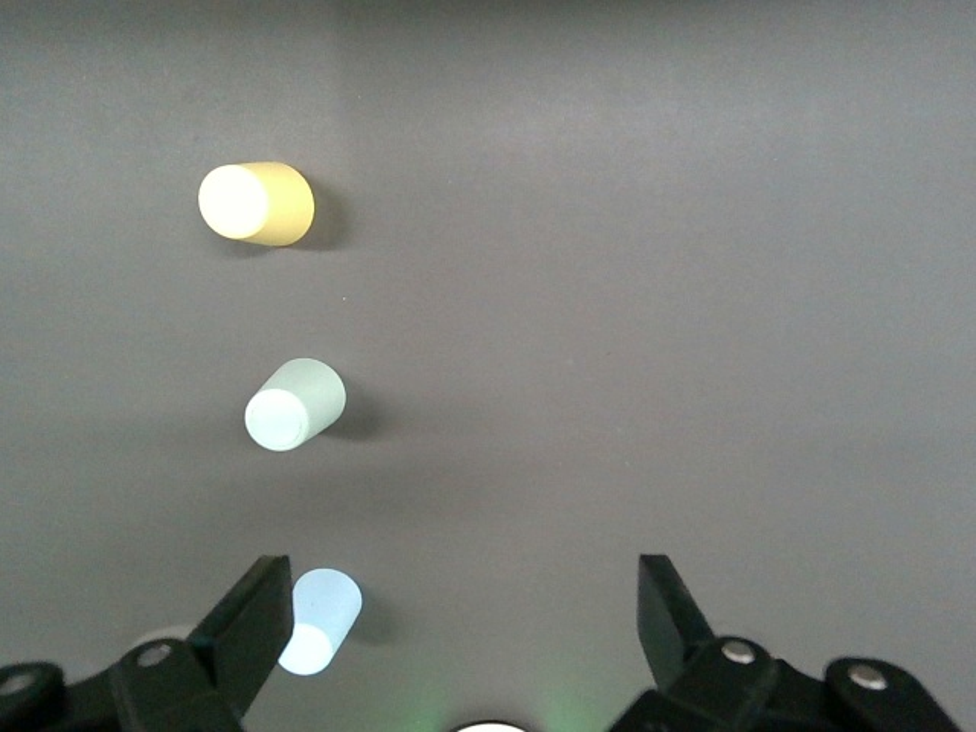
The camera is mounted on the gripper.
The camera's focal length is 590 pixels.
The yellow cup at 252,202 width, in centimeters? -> 6.3 centimeters
